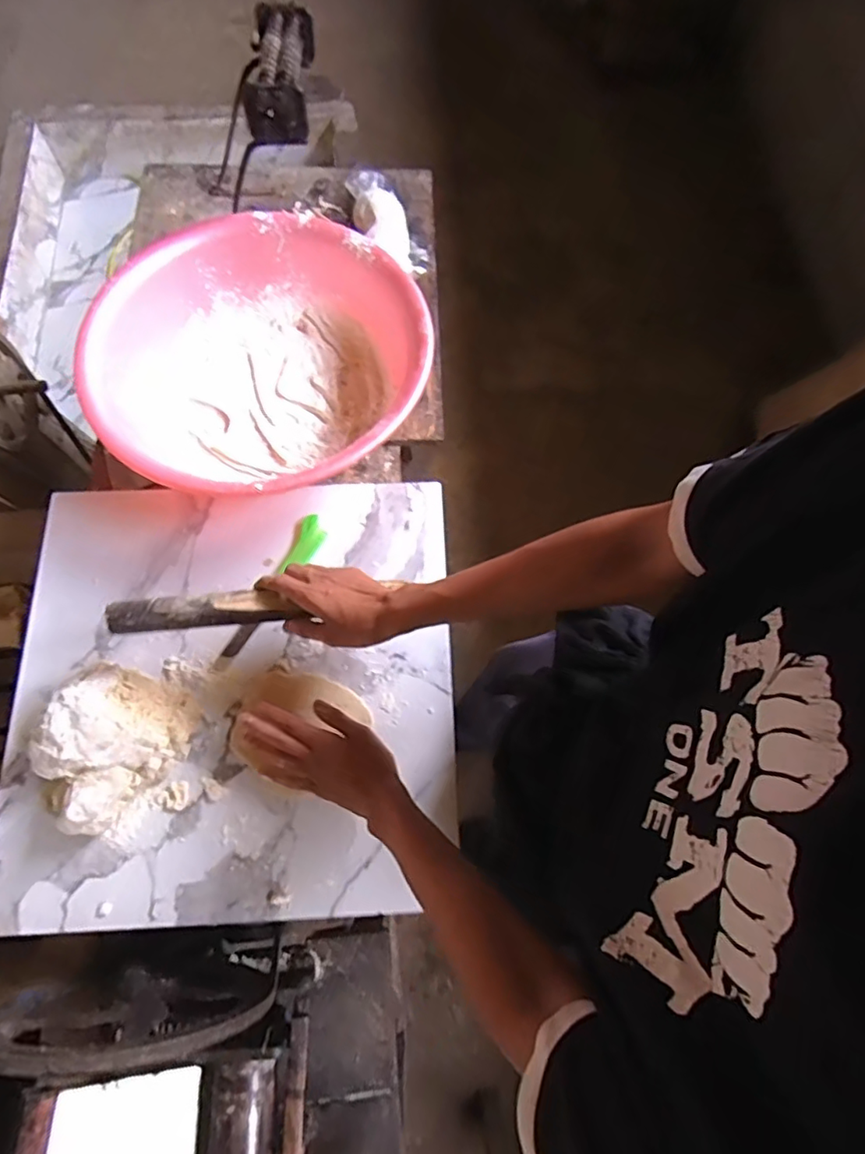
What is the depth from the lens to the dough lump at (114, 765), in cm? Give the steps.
Edge pixels: (114, 664), (115, 841)
Physical size across the view ≈ 18.6 cm
Size in pixels = √((115 − 114)² + (841 − 664)²) = 177 px
Focal length ≈ 570 px
Depth = focal length × physical size / size in pixels = 570 × 18.6 / 177 = 59.9 cm
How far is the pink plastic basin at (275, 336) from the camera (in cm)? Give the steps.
Edge pixels: (75, 352), (435, 352)
Physical size across the view ≈ 46.6 cm
Size in pixels = 435 − 75 = 360 px
Depth = focal length × physical size / size in pixels = 570 × 46.6 / 360 = 73.8 cm
